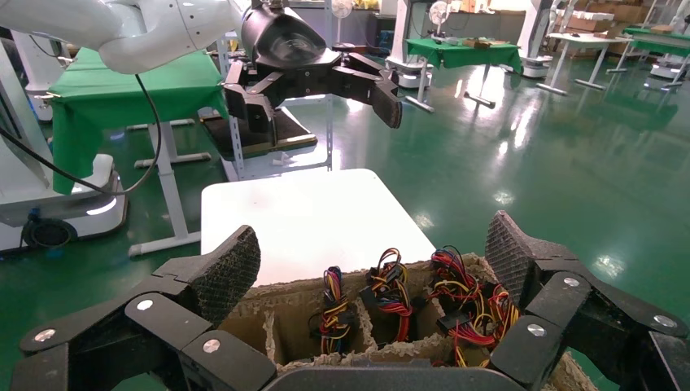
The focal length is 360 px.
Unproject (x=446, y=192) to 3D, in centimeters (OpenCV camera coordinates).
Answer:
(68.3, -4.6, 246.2)

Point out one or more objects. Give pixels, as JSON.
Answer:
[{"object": "box wires", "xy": [390, 297]}]

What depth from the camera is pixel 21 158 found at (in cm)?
157.1

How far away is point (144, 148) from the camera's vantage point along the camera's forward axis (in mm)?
2760

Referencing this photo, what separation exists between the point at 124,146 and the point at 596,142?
4.161 m

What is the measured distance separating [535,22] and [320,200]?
211.60 inches

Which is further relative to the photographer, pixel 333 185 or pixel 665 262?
pixel 665 262

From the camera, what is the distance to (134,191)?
2250mm

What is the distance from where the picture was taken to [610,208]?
240.0 centimetres

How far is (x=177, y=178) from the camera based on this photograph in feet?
7.892

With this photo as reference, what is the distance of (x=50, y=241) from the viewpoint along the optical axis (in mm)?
1752

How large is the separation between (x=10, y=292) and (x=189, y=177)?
110.6 cm

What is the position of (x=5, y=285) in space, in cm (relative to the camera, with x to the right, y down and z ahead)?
(-156.8, 39.5, 161.3)

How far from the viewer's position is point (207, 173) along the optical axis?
246.9cm

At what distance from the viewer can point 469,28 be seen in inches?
247.13

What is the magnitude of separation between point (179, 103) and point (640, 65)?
301.87 inches

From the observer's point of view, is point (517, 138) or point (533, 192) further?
point (517, 138)

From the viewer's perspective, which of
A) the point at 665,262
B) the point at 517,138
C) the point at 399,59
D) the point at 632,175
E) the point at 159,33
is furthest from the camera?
the point at 399,59
